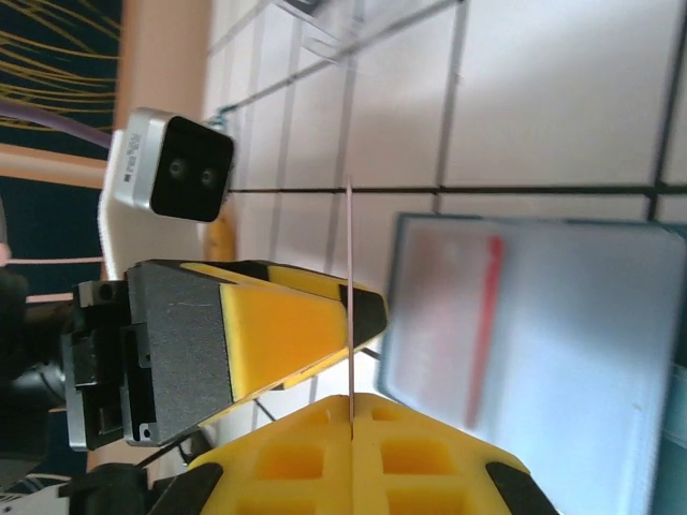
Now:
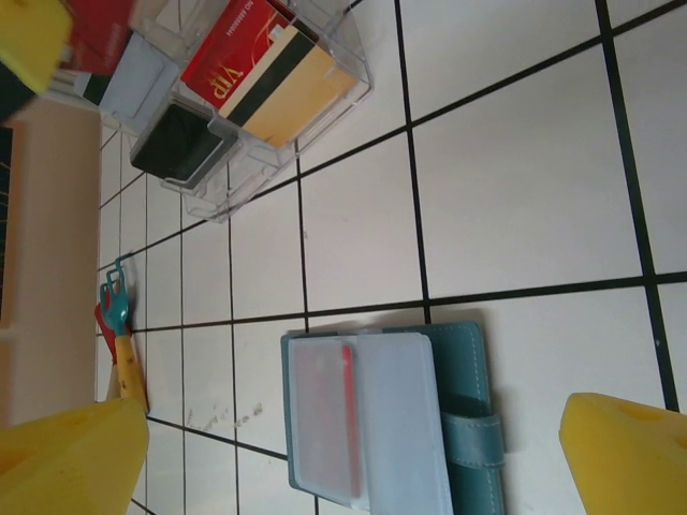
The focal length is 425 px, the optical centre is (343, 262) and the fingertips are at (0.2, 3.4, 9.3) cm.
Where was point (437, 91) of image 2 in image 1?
out of view
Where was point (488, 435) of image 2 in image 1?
out of view
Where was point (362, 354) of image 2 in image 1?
[521, 251]
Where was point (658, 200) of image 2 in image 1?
out of view
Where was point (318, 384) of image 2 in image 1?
[441, 281]
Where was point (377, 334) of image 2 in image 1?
[554, 226]
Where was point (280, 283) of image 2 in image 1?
[406, 146]
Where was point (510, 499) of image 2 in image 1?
out of view
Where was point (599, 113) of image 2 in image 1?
out of view
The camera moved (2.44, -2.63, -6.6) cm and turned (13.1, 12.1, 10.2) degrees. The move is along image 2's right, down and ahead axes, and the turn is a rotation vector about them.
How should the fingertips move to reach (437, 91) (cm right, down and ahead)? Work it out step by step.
In image 1: out of view, so can't triangulate
Depth by eye ≈ 22.7 cm
Right of the camera = (x - centre x) * depth / focal length = (437 - 343) * 22.7 / 425 = 5.0 cm
Down from the camera = (y - centre y) * depth / focal length = (91 - 262) * 22.7 / 425 = -9.1 cm
Offset = (right, down, depth) - fingertips = (5.0, -9.1, 22.7) - (0.2, 3.4, 9.3) = (4.8, -12.5, 13.4) cm
Between the fingers? no
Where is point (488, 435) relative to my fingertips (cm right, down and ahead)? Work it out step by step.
In image 1: out of view, so can't triangulate
Depth by eye ≈ 18.2 cm
Right of the camera = (x - centre x) * depth / focal length = (488 - 343) * 18.2 / 425 = 6.2 cm
Down from the camera = (y - centre y) * depth / focal length = (435 - 262) * 18.2 / 425 = 7.4 cm
Offset = (right, down, depth) - fingertips = (6.2, 7.4, 18.2) - (0.2, 3.4, 9.3) = (6.0, 4.0, 8.9) cm
Between the fingers? no
